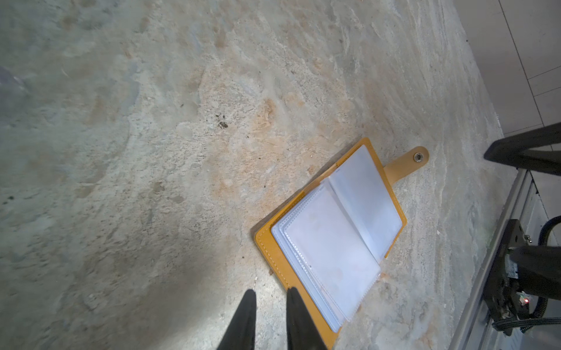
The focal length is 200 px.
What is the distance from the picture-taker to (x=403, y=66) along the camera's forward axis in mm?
282

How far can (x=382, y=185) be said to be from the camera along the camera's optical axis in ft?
0.69

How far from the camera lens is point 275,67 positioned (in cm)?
17.7

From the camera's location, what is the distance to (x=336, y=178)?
0.584 ft

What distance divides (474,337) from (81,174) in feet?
1.48

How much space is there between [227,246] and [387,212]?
0.17 meters

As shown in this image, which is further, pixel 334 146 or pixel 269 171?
pixel 334 146

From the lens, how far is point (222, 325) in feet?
0.42

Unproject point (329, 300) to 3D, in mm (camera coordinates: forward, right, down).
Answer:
(157, 48, 85)

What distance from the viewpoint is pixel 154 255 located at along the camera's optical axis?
0.381 ft

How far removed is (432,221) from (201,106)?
1.009ft

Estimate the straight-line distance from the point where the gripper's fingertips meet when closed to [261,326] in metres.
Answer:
0.06

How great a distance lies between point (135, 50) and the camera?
0.13m

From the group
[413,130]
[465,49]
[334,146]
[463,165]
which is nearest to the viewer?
[334,146]

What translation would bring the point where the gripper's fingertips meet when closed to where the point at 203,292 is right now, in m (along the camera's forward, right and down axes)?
(0.031, -0.041, 0.012)

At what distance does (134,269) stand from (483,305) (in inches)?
17.25

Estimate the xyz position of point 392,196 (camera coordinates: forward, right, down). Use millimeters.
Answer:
(216, 136, 11)

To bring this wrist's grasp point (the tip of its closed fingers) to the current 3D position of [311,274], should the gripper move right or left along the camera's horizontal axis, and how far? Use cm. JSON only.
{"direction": "right", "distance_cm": 3.3}

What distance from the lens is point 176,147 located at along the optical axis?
130 millimetres

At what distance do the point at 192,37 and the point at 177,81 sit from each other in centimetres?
3.7

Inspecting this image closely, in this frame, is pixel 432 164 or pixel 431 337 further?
pixel 432 164

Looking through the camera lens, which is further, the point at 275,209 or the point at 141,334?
the point at 275,209

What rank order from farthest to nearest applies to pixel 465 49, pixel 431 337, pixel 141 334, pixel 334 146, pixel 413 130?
pixel 465 49 → pixel 413 130 → pixel 431 337 → pixel 334 146 → pixel 141 334

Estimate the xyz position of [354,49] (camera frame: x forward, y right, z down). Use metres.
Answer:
(0.235, 0.101, -0.154)

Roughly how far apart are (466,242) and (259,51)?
0.38 metres

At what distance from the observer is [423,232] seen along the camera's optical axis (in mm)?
246

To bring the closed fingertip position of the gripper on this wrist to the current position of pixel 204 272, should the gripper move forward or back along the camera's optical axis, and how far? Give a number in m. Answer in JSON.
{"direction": "forward", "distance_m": 0.033}
